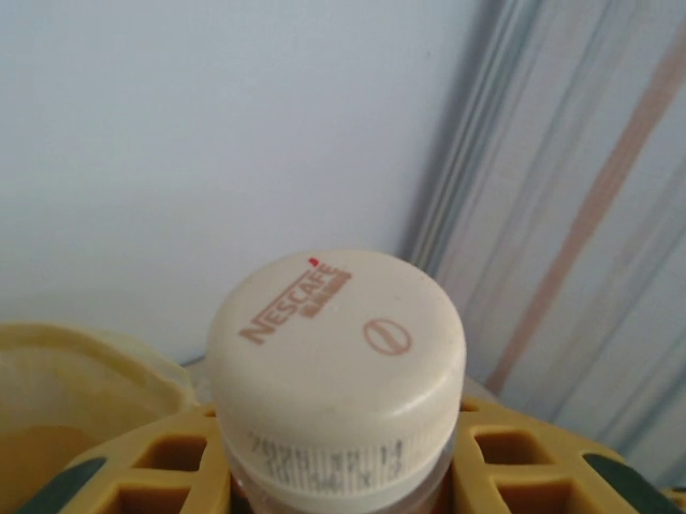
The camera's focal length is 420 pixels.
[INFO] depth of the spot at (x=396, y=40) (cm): 66
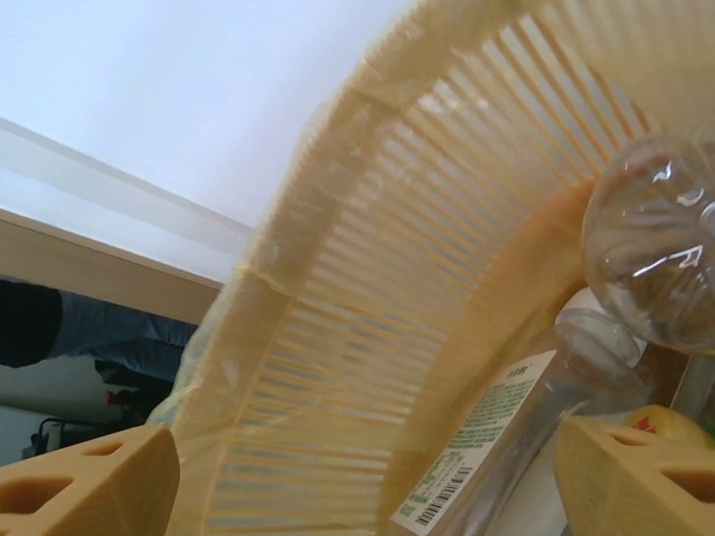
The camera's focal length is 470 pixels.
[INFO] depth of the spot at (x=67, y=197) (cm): 32
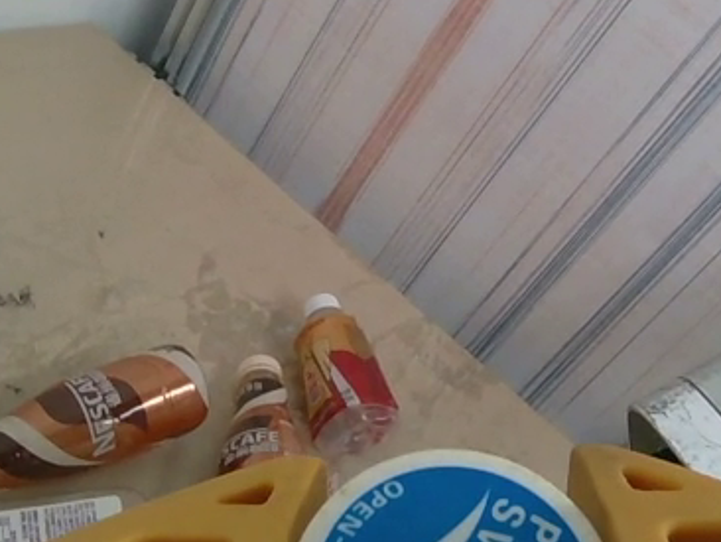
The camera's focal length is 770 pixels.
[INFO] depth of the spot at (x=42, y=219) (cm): 61
